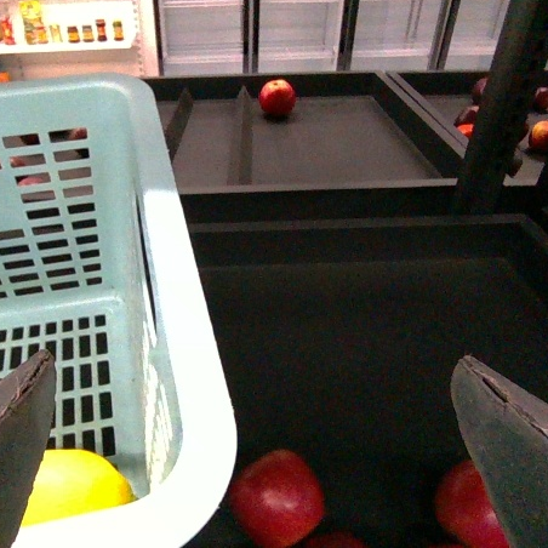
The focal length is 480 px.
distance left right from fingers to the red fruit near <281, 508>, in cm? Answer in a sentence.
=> The arm's lateral step to align the jaws with the red fruit near <281, 508> is 4.0 centimetres to the right.
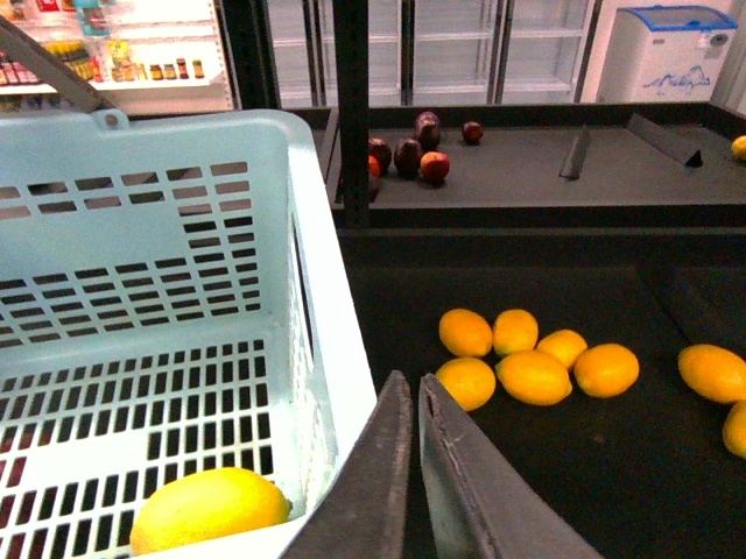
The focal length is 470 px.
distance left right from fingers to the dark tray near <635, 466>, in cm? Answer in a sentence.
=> The arm's lateral step to align the jaws with the dark tray near <635, 466> is 3.7 centimetres to the right.
